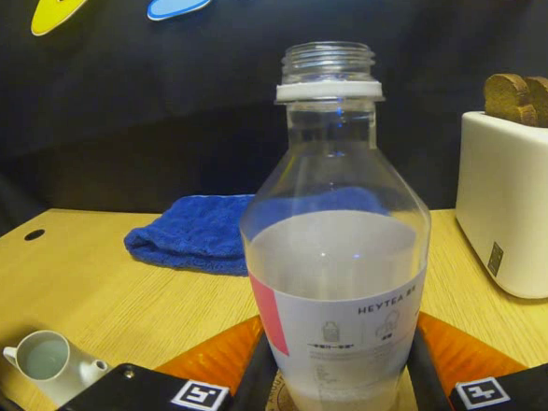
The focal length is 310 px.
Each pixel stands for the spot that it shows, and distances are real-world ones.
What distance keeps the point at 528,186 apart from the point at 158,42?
18.68 inches

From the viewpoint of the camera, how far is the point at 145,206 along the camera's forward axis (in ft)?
1.58

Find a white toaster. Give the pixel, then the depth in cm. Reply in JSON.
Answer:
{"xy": [542, 203], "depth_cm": 13.4}

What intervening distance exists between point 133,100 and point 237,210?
257mm

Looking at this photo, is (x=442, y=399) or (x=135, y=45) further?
(x=135, y=45)

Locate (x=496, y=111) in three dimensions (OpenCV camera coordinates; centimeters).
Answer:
(20.8, -10.2, 21.2)

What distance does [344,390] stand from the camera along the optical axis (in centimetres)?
9.6

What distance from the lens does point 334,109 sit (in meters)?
0.08

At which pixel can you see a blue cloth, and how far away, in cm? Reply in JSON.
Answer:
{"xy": [192, 231], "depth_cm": 33.1}

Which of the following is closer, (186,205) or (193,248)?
(193,248)

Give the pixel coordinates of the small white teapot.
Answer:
(52, 361)

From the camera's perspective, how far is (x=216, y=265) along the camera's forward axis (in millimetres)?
292

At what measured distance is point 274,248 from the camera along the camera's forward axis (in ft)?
0.27

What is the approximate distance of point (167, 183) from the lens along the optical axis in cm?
44.6

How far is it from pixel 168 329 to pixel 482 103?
452 mm

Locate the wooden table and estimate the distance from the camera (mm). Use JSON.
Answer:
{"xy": [113, 301], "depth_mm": 261}

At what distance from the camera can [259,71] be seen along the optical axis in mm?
339

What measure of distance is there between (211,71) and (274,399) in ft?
1.30

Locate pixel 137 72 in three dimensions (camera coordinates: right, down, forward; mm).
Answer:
(-220, -217, 374)

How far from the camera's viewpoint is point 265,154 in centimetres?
38.7

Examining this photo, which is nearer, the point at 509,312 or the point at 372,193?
the point at 372,193
